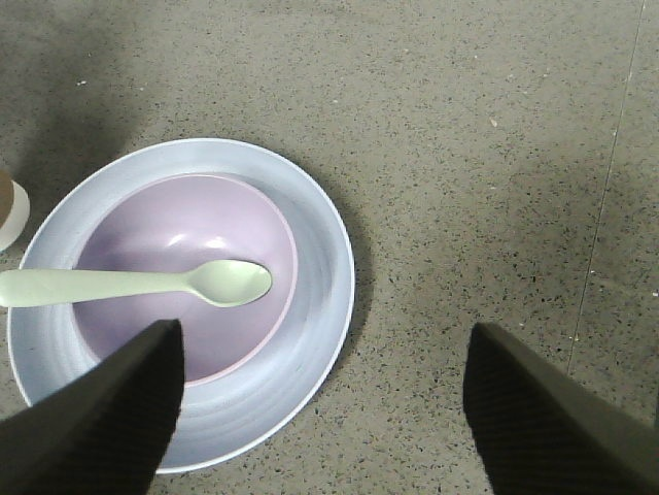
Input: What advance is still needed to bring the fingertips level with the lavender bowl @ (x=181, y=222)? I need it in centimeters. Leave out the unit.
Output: 23.5
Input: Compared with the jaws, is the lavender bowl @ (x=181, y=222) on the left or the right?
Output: left
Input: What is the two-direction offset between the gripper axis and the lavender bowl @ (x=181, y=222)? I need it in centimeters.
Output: 10.1 to the left, then 5.1 down
